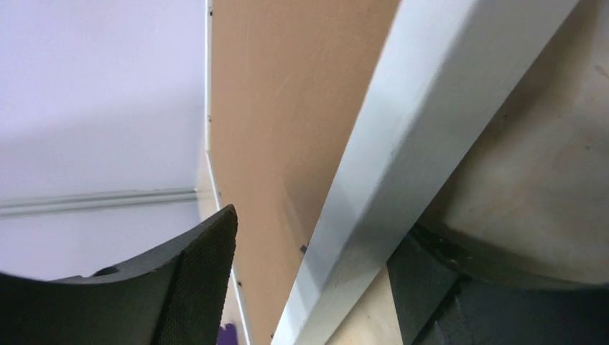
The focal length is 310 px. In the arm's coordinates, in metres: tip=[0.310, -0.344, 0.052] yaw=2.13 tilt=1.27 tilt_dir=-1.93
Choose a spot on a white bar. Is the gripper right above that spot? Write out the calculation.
White bar: pixel (464, 46)
Spot straight below the gripper: (369, 208)
Offset right in the picture: about 0.091 m
Offset up in the picture: about 0.046 m
Picture right, in the arm's axes = (cos(yaw), sin(yaw)) = (cos(2.13), sin(2.13)) = (-0.531, 0.848)
Picture up, in the arm's axes = (-sin(yaw), cos(yaw)) = (-0.848, -0.531)
Move = offset right * picture right + offset up * picture up = 0.091 * (-0.531, 0.848) + 0.046 * (-0.848, -0.531) = (-0.087, 0.053) m
New position = tip + move = (0.310, -0.344) + (-0.087, 0.053) = (0.223, -0.291) m
Length of the move = sqrt((-0.087)^2 + 0.053^2) = 0.102 m
Lined up (within 0.02 m)? 0.102 >= 0.02, so no
